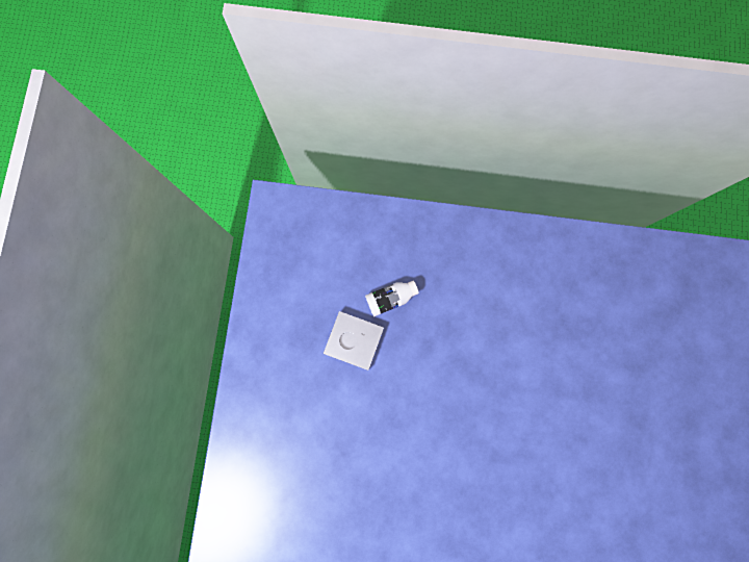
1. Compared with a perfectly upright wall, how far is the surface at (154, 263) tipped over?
0°
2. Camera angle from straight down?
9°
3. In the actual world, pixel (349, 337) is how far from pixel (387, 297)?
11.9 cm
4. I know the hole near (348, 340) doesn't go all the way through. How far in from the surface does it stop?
1.0 cm
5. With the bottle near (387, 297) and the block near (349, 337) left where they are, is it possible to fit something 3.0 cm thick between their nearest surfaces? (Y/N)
N
